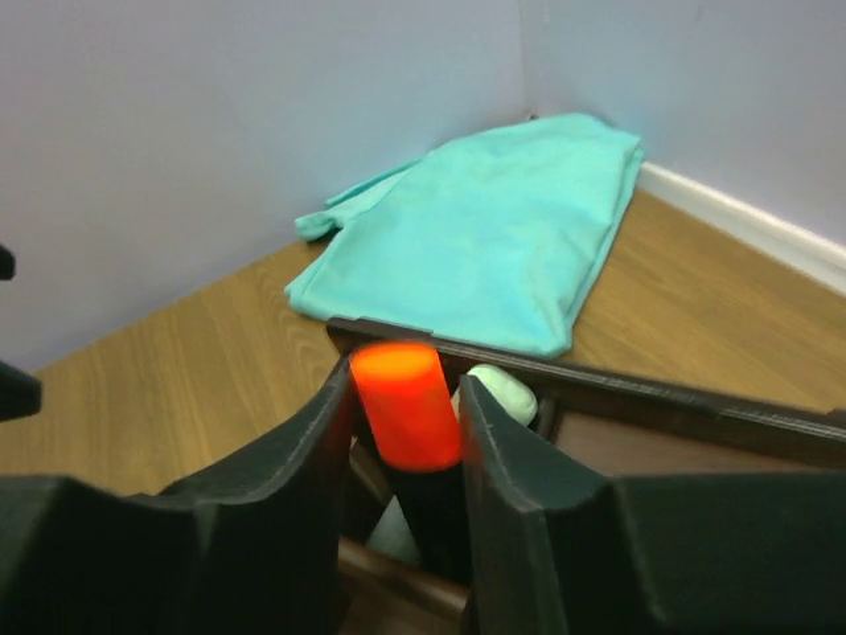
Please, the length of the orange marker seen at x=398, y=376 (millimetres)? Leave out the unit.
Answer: 36
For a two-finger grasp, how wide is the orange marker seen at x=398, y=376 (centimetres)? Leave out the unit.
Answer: 2.2
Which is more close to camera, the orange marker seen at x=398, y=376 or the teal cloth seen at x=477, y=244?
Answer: orange marker
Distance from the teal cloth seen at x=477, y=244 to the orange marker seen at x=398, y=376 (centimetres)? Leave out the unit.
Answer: 31.4
